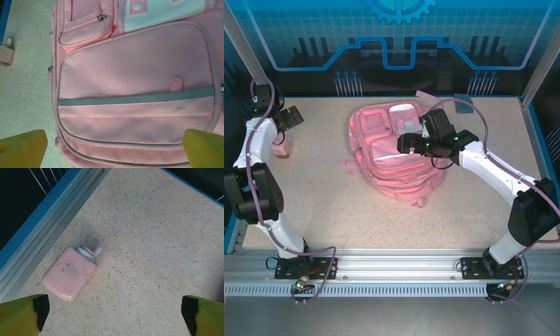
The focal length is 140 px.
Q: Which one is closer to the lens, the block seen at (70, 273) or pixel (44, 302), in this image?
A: pixel (44, 302)
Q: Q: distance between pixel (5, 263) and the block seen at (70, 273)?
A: approximately 16.2 cm
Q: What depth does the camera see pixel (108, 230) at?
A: approximately 28.2 cm
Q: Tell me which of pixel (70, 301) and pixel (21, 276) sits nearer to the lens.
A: pixel (70, 301)
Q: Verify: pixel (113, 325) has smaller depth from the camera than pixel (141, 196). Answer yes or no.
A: yes
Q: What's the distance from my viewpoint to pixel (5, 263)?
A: approximately 25.4 cm
